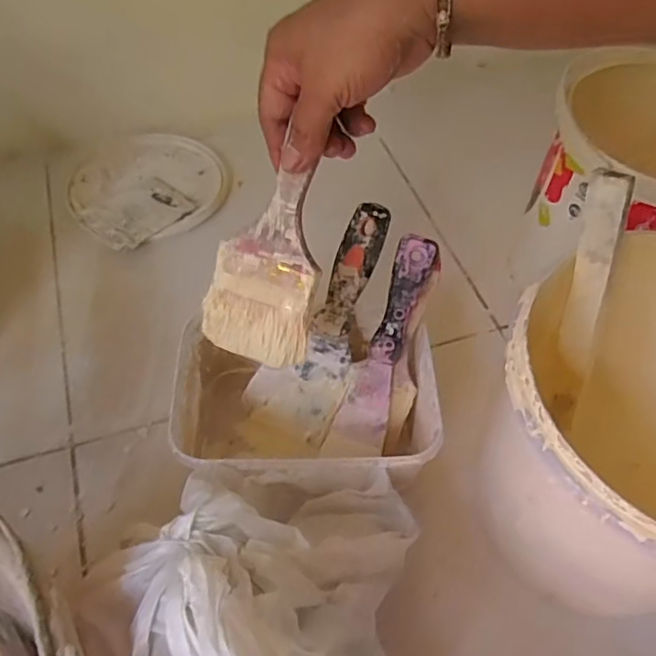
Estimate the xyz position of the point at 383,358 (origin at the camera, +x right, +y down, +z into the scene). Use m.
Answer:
(0.042, 0.023, 0.451)

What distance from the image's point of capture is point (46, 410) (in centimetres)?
51.4

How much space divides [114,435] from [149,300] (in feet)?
0.463

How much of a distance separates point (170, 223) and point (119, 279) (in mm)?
88

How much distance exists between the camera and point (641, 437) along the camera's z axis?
0.439 metres

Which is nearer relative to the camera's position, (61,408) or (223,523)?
(223,523)

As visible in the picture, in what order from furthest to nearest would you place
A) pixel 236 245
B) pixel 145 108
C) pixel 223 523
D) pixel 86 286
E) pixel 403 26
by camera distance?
pixel 145 108 > pixel 86 286 > pixel 236 245 > pixel 223 523 > pixel 403 26

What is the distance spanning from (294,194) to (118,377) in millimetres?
270

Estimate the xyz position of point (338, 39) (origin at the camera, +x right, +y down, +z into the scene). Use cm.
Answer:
(0.5, -14.0, 29.0)

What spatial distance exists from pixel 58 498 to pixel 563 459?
0.380 metres

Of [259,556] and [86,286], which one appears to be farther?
[86,286]

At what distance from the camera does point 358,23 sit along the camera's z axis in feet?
0.935

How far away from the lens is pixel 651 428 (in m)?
0.436

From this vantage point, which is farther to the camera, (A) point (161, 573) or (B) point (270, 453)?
(B) point (270, 453)

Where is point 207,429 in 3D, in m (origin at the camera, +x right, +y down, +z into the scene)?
(-0.101, 0.085, 0.502)

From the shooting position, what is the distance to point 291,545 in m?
0.319

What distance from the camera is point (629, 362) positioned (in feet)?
1.435

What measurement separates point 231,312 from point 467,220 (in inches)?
13.89

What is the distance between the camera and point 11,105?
0.650m

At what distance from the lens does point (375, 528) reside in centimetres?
39.7

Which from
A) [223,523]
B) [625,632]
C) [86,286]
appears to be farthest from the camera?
[86,286]

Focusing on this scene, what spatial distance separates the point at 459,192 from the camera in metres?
0.641

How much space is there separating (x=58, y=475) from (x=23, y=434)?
51 mm
